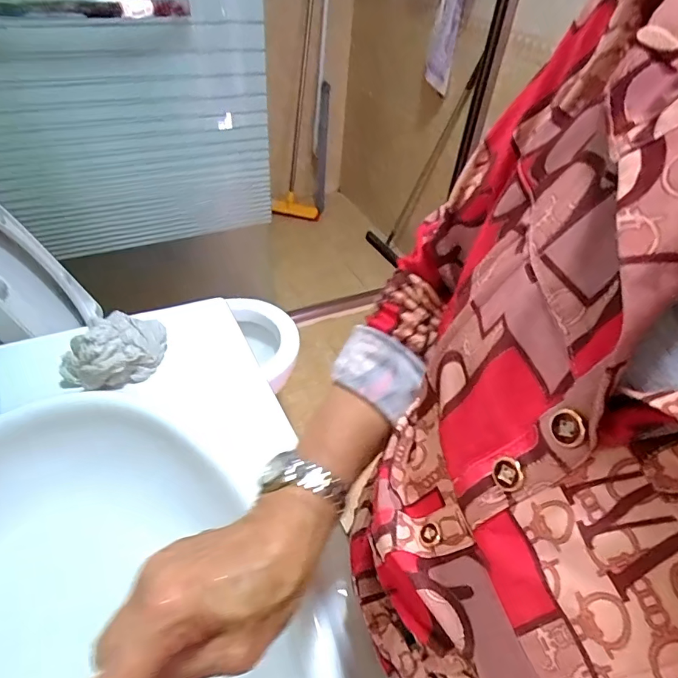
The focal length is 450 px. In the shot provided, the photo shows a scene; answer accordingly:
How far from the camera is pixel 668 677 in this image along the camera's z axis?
0.113m

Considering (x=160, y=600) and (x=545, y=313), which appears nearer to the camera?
(x=545, y=313)

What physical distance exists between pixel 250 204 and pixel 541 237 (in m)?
1.303

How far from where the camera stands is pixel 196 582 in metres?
0.202

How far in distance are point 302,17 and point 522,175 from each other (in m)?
1.975

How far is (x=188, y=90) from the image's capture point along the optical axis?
1058mm

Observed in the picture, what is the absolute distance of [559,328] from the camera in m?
0.160

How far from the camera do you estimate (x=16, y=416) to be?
42.6cm

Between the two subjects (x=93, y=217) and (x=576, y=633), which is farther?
(x=93, y=217)

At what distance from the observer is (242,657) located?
0.660 ft

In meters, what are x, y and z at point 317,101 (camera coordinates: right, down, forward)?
(-0.101, -1.108, 2.137)

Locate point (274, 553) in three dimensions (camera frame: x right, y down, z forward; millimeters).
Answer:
(-32, 109, 220)

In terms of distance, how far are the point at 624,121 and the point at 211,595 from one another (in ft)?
0.816

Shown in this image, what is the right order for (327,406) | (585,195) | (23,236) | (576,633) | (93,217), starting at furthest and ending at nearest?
1. (93,217)
2. (23,236)
3. (327,406)
4. (585,195)
5. (576,633)

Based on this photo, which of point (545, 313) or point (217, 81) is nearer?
point (545, 313)

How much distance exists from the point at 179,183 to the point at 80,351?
0.855 meters

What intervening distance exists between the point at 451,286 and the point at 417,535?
156 millimetres

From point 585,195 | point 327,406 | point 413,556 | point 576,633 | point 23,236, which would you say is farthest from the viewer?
point 23,236

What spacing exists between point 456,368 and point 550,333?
51 mm

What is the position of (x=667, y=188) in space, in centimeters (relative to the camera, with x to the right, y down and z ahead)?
(8.9, -4.0, 12.4)

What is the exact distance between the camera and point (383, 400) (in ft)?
0.920

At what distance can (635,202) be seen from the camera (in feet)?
0.418

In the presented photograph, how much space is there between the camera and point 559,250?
6.44 inches
